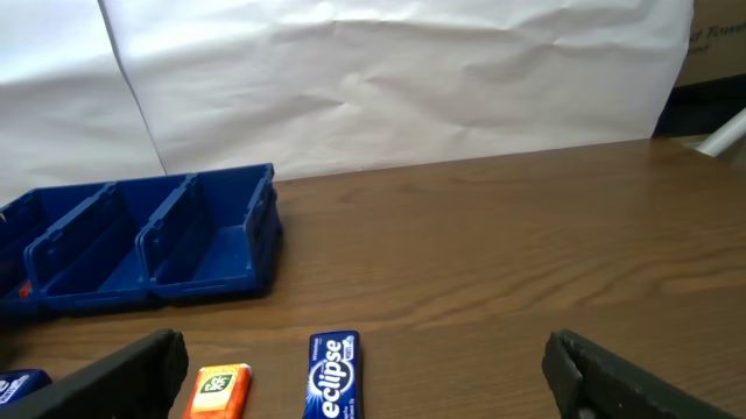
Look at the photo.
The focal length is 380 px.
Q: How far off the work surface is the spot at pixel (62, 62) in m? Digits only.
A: 0.211
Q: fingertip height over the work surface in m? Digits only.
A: 0.174
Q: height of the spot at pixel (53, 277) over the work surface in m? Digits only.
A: 0.048
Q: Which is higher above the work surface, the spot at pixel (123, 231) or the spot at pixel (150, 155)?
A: spot at pixel (150, 155)
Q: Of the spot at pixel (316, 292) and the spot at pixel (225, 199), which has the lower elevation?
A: spot at pixel (316, 292)
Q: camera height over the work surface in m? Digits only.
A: 0.250
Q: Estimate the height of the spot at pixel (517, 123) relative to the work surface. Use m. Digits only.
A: 0.052
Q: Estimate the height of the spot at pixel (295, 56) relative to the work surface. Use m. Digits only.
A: 0.186
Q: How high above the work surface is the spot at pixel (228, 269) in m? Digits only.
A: 0.000
